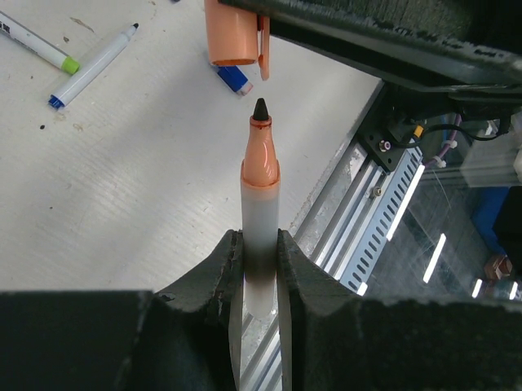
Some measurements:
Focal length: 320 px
I'm wondering how far the blue cap seen at x=55, y=102 is from the thin white plastic pen barrel seen at x=259, y=167. In inches, please. Tell me briefly. -> It's about 7.0 in.
which is nearer, the blue cap seen at x=55, y=102 or the thin white plastic pen barrel seen at x=259, y=167
Tell me briefly. -> The thin white plastic pen barrel is closest.
Compared to 1 in, is the thin white plastic pen barrel seen at x=259, y=167 wider? Reply YES or NO. -> NO
